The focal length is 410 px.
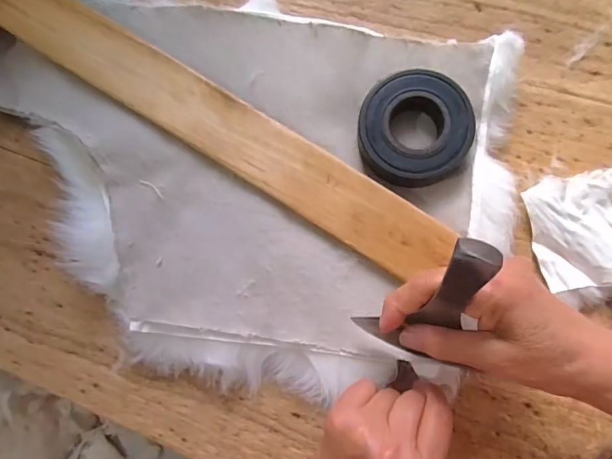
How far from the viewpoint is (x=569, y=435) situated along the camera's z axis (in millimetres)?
303

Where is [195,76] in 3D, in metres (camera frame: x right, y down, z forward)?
(-0.087, -0.120, 0.342)

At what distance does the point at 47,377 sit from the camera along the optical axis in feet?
1.139

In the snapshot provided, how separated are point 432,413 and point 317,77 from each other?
269mm

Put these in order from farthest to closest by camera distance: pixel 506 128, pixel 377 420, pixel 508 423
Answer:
pixel 506 128 > pixel 508 423 > pixel 377 420

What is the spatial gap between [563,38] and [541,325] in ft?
0.900

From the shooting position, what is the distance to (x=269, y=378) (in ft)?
1.060

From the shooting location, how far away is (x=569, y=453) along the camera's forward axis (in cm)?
30.0

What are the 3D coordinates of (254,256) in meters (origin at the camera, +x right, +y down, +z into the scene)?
(-0.040, 0.022, 0.328)

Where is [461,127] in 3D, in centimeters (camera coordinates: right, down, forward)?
(11.9, -7.7, 31.6)

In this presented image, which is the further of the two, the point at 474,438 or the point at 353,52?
the point at 353,52

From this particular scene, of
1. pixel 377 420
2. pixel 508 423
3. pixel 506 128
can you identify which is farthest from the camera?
pixel 506 128

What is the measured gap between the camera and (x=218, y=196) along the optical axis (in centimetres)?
33.8

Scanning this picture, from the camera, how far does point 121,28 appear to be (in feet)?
1.177

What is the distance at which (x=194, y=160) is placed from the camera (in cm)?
34.2

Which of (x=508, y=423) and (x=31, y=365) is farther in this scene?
(x=31, y=365)

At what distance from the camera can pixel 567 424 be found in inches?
11.98

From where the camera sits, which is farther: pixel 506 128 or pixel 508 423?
pixel 506 128

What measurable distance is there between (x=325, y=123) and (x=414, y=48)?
99 mm

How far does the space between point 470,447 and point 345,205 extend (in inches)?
8.36

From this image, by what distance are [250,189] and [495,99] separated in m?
0.210

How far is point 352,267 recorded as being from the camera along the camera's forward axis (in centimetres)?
31.9

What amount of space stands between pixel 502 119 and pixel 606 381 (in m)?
0.215
